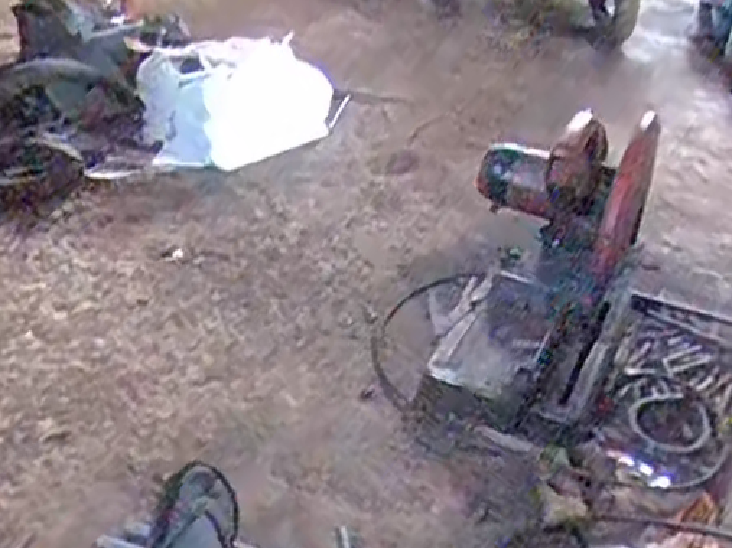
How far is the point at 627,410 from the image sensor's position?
147.6cm

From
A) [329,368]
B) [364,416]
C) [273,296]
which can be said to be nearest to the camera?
[364,416]

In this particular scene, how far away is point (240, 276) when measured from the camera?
1746mm

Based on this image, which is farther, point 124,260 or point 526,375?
point 124,260

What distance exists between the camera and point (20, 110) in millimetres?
2242

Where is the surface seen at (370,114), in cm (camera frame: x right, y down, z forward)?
(1.2, -43.4, 251.0)

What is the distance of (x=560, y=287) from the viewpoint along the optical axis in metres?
1.576

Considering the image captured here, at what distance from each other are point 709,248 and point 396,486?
923 millimetres

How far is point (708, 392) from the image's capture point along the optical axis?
150.0cm

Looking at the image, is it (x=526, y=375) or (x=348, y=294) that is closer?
(x=526, y=375)

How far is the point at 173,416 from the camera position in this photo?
1.423 m

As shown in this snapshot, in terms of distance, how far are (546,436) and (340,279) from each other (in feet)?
1.823

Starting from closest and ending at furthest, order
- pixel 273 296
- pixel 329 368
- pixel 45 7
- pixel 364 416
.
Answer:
pixel 364 416
pixel 329 368
pixel 273 296
pixel 45 7

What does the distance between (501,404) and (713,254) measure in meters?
0.694

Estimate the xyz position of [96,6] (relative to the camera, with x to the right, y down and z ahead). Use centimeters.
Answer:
(-73.4, -72.8, 250.0)

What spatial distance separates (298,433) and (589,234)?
1.923 feet

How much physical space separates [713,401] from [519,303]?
0.353 metres

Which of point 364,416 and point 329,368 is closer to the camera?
point 364,416

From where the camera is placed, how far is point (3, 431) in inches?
52.85

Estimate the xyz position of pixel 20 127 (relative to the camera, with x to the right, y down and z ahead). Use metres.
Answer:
(-0.842, -0.358, 2.242)

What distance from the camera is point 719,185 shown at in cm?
232.1

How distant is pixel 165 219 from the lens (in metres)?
1.901

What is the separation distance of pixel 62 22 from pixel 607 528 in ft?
6.018
